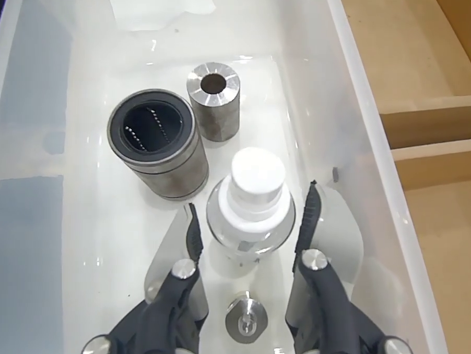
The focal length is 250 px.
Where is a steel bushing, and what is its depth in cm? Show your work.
Pixel: (214, 101)
Opposite edges: (213, 62), (213, 140)
Size in pixels = 140 - 62 = 78 px
Real size ≈ 5.9 cm
Depth = focal length * real size / size in pixels = 250 * 5.9 / 78 = 18.9 cm
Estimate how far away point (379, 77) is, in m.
0.245
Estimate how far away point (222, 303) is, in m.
0.184
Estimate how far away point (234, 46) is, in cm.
23.2
